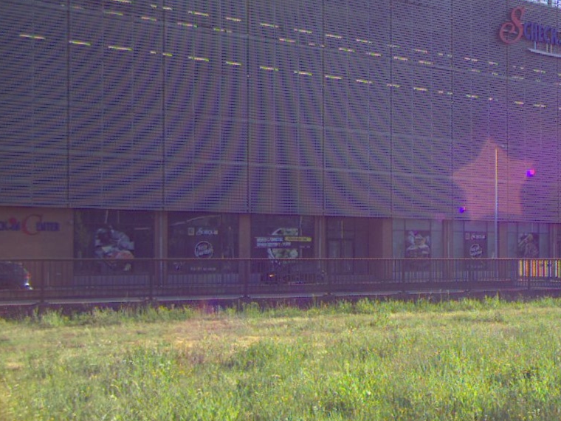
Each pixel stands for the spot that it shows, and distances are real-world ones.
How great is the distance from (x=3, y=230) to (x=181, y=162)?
34.8 feet

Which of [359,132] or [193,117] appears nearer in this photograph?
[193,117]

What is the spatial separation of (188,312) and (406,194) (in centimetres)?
3707

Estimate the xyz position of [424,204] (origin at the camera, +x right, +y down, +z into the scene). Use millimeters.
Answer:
(10605, -425, 52682)

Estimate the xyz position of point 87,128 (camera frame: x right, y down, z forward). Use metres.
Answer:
(-10.90, -4.53, 44.30)

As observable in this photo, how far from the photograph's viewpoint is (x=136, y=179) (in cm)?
4512

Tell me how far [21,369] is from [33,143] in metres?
36.0

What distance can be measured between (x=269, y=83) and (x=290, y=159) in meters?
4.95

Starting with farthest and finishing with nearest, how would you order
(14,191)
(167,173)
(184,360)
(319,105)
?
(319,105), (167,173), (14,191), (184,360)

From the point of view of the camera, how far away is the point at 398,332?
1178cm

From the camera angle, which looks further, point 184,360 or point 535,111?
point 535,111

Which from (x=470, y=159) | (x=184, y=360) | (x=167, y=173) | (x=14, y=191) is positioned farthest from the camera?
(x=470, y=159)

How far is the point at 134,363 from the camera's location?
905 cm

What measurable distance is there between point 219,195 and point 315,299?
27959 millimetres

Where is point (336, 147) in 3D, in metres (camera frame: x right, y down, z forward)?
(3.95, -4.16, 50.27)

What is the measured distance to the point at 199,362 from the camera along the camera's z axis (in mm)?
9250

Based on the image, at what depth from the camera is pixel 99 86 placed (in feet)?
147

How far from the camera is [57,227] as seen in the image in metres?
44.0

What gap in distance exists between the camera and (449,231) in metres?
54.4

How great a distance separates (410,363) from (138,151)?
39894 millimetres

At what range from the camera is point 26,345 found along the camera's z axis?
11.3 metres

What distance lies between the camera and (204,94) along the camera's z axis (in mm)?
47453

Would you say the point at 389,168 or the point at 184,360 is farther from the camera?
the point at 389,168
